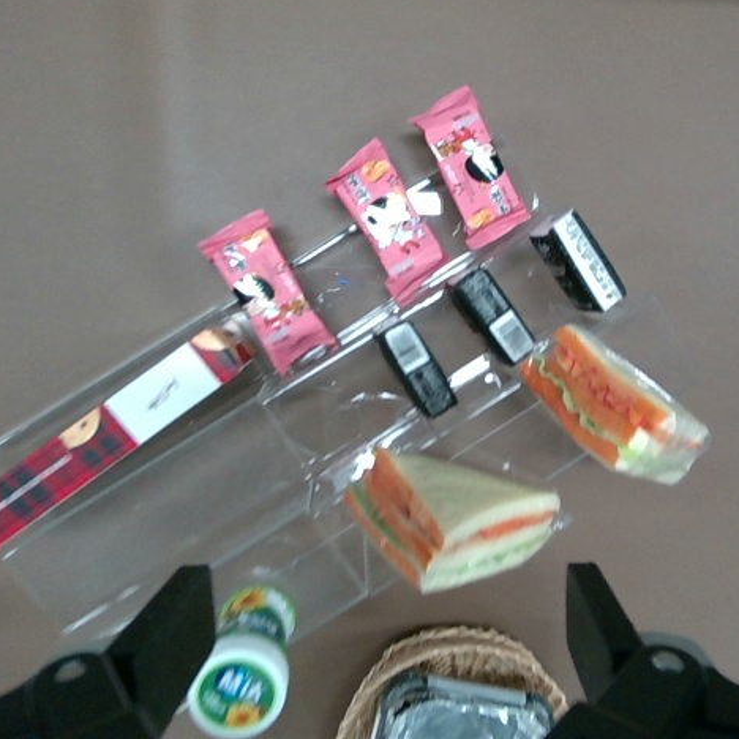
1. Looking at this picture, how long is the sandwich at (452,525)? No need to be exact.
approximately 5 inches
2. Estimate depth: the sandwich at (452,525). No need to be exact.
approximately 13 inches
